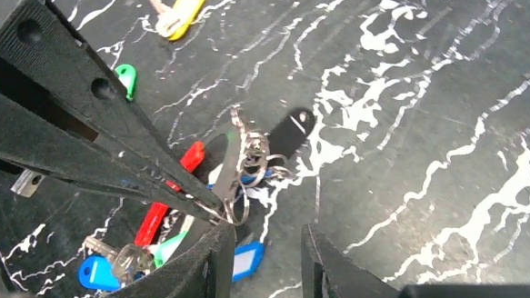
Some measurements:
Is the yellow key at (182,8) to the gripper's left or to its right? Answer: Hmm, left.
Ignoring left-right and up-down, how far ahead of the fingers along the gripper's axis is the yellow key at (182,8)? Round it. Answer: Approximately 9 in.
